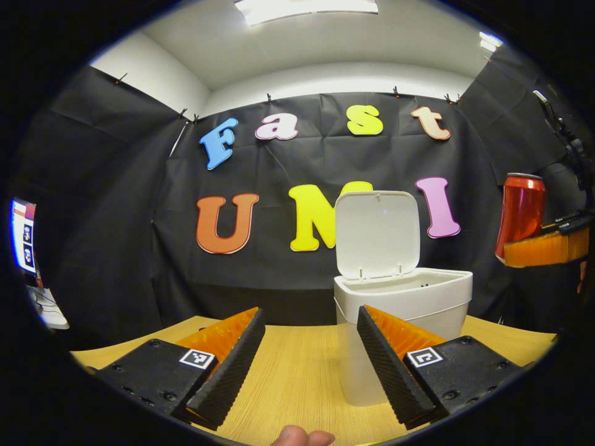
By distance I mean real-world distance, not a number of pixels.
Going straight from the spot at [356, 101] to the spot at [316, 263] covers 960 mm.
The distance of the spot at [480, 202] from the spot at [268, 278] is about 969 mm.
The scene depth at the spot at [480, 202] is 573 mm.
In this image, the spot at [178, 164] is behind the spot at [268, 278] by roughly 134 mm.
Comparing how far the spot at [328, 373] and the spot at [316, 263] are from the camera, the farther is the spot at [316, 263].
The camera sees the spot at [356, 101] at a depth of 848 mm.
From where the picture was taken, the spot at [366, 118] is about 832 mm away.
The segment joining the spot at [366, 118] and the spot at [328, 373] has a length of 1168 mm.
